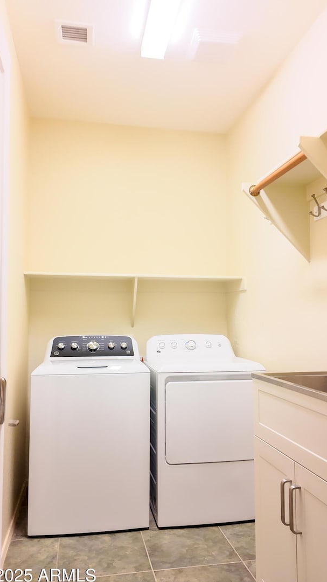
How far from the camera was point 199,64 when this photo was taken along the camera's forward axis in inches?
99.0

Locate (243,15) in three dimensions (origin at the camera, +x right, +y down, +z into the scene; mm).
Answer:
(391, -1340, 2119)

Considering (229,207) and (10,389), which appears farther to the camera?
(229,207)

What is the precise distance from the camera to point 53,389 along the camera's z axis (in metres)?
2.30

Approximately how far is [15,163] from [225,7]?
1355 mm

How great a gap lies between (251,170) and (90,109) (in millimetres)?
1203

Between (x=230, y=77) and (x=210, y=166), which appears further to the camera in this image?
(x=210, y=166)

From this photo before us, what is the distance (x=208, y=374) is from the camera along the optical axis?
245 centimetres

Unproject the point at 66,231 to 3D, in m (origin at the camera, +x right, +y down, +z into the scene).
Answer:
(-0.71, -0.43, 3.16)

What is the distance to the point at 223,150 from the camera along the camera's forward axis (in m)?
3.45

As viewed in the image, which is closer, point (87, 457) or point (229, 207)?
point (87, 457)

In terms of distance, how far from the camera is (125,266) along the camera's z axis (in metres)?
3.23

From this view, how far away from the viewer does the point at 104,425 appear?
7.67ft

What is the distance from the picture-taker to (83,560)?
6.59 ft

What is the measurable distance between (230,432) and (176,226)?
1.61m

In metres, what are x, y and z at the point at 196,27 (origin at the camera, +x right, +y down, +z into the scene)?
(0.17, -1.34, 2.21)

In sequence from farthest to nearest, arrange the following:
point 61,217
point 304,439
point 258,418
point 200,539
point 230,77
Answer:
1. point 61,217
2. point 230,77
3. point 200,539
4. point 258,418
5. point 304,439

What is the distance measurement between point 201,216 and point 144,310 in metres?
0.87

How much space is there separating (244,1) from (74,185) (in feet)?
5.44

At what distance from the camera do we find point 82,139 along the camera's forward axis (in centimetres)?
322

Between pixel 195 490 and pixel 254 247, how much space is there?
154 cm

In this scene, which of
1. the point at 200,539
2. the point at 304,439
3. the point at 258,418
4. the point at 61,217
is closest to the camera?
the point at 304,439

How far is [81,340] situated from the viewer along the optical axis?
274 cm
